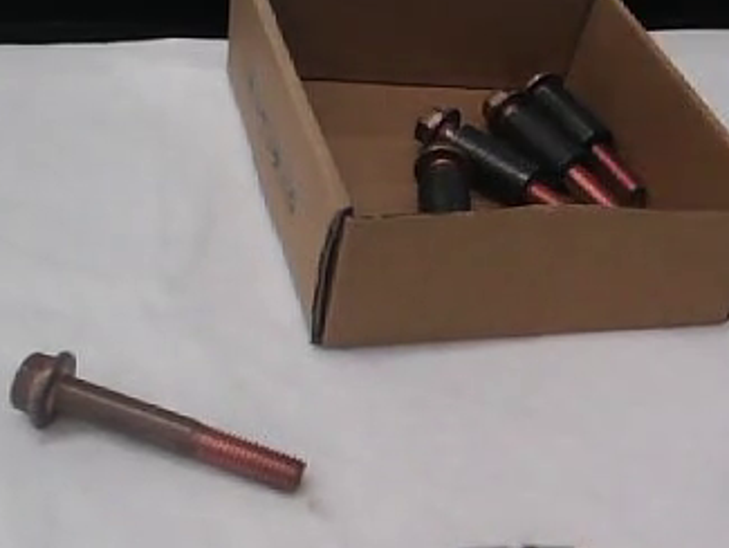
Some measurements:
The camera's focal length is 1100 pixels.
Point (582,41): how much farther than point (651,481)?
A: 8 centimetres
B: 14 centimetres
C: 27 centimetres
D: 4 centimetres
B
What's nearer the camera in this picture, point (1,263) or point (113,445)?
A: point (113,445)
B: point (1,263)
A
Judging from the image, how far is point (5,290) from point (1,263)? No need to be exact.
1 centimetre
